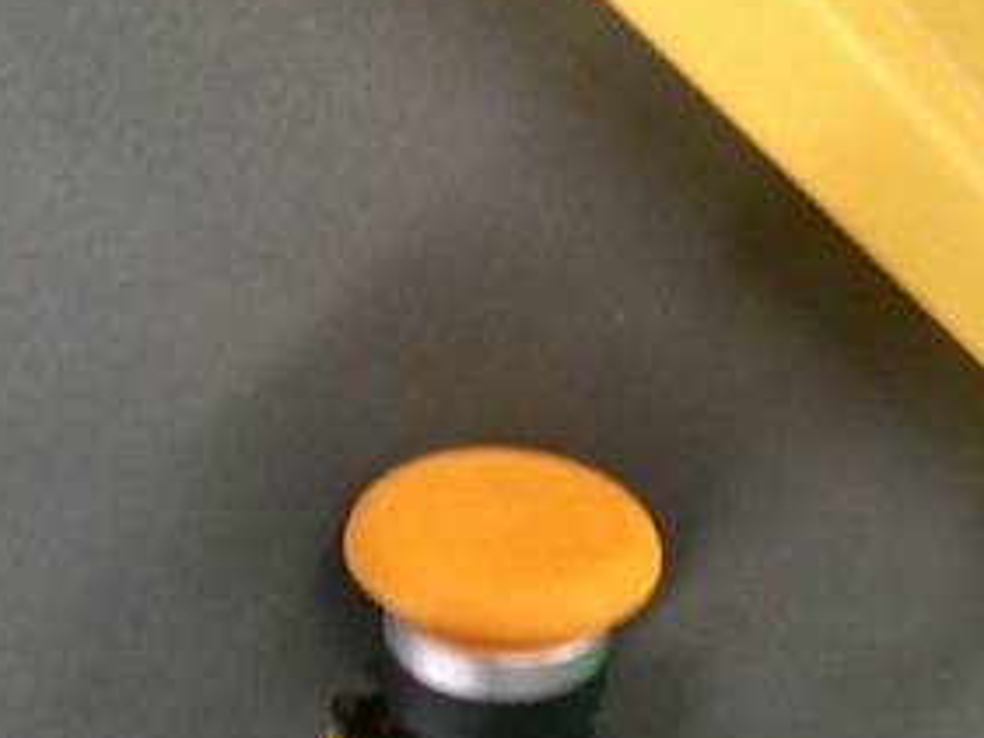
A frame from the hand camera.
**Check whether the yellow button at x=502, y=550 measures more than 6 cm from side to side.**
No.

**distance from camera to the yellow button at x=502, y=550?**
16.3 cm.

